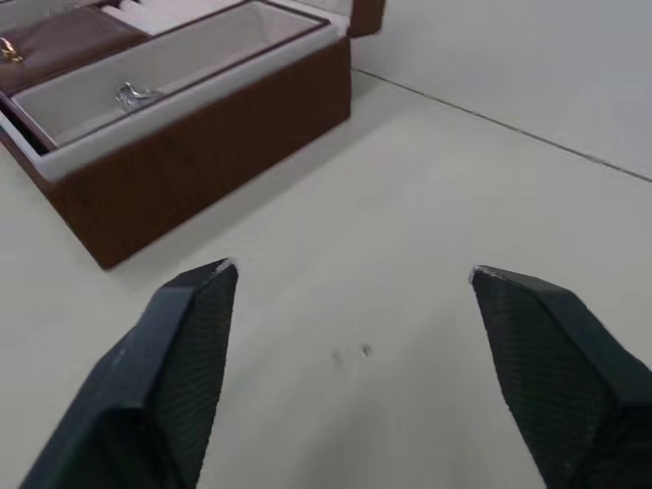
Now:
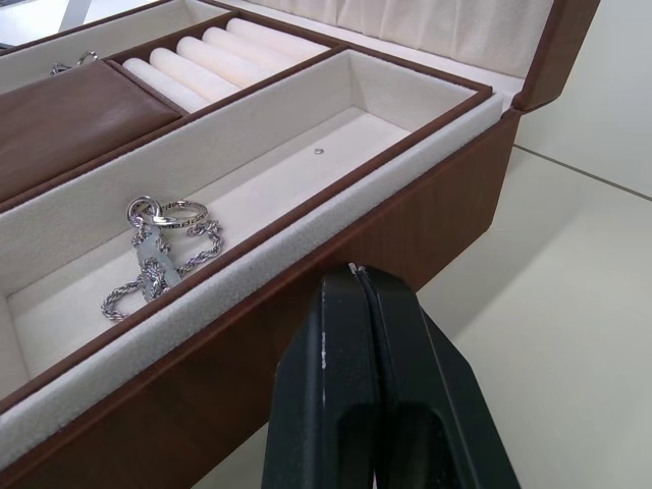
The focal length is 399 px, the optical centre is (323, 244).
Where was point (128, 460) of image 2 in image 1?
[120, 188]
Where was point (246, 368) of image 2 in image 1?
[177, 151]
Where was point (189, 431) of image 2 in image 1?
[150, 183]
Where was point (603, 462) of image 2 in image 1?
[361, 196]
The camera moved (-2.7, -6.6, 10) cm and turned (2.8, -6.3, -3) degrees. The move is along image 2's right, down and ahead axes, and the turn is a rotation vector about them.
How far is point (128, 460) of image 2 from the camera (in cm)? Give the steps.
In image 1: (120, 188)
Lens distortion: small
Without the rotation = (120, 188) rotated by (-2.8, 6.3, 3) degrees = (176, 201)
Parallax in y = 201 - 460 = -259 px
Pixels from centre = 201 - 244 = -43 px
Depth = (focal length × move down - pixels from centre × move ahead) / parallax = (399 × (-6.6) - (-43) × 10) / (-259) = (-2633.4 - (-430)) / (-259) = -2203.4 / (-259) = 8.5 cm
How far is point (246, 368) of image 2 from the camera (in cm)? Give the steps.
In image 1: (177, 151)
Lens distortion: small
Without the rotation = (177, 151) rotated by (-2.8, 6.3, 3) degrees = (230, 168)
Parallax in y = 168 - 368 = -200 px
Pixels from centre = 168 - 244 = -76 px
Depth = (focal length × move down - pixels from centre × move ahead) / parallax = (399 × (-6.6) - (-76) × 10) / (-200) = (-2633.4 - (-760)) / (-200) = -1873.4 / (-200) = 9.4 cm
